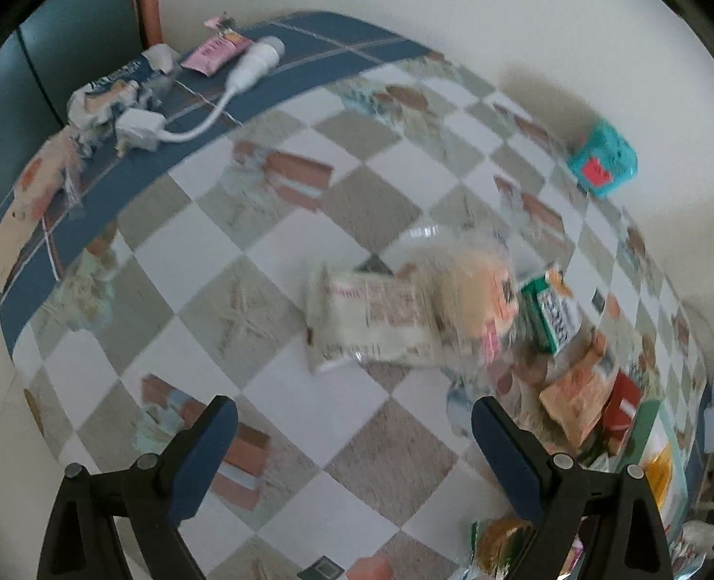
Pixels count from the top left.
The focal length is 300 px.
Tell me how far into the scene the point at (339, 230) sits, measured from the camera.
0.207 m.

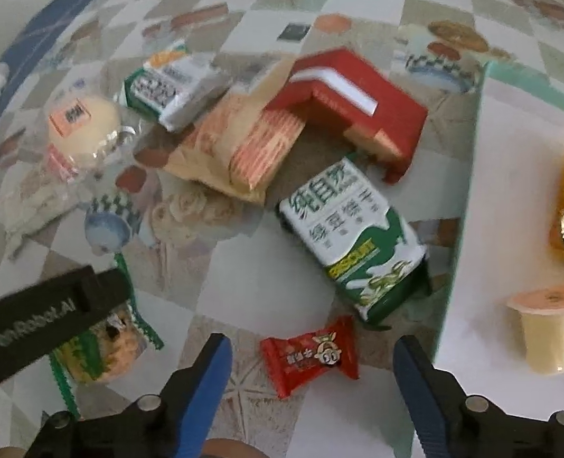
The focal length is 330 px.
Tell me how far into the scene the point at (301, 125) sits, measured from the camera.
0.167 m.

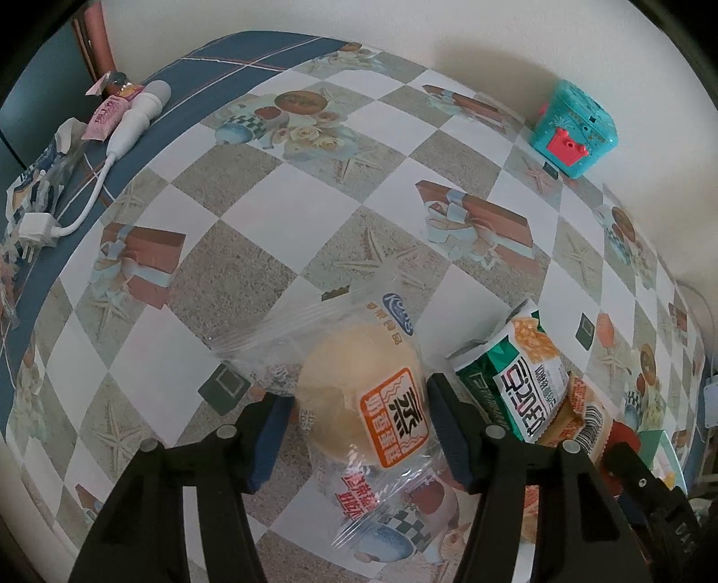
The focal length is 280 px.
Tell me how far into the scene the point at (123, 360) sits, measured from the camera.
0.119 m.

